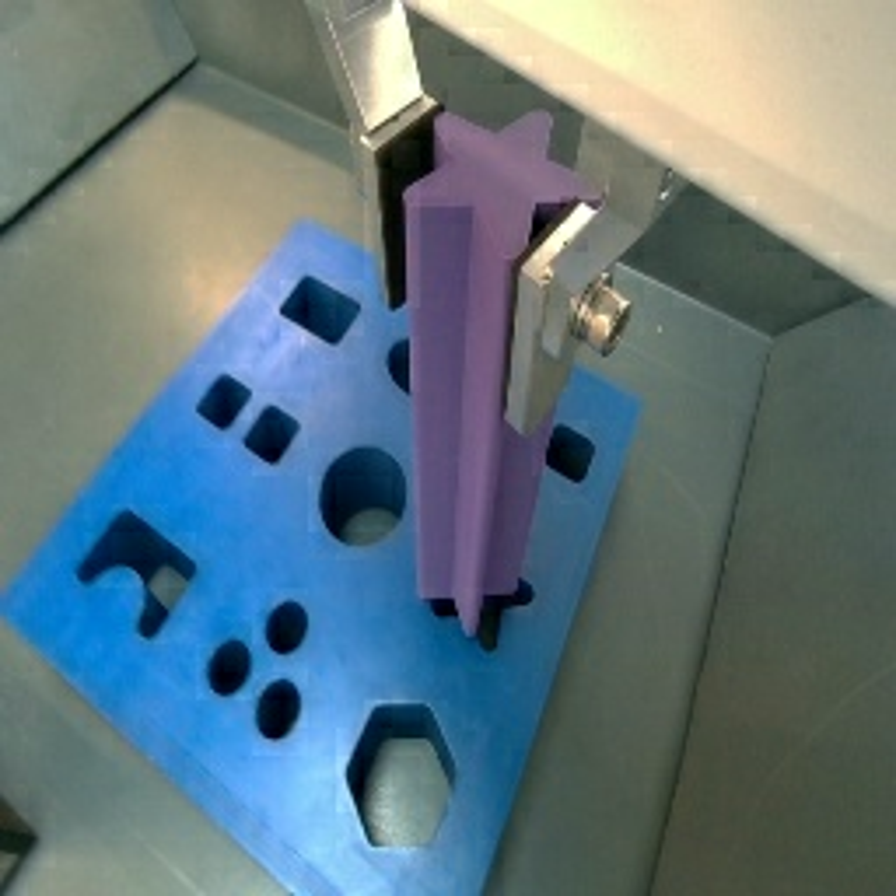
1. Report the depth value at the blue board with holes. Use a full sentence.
Relative to the camera, the blue board with holes sits at a depth of 250 mm.
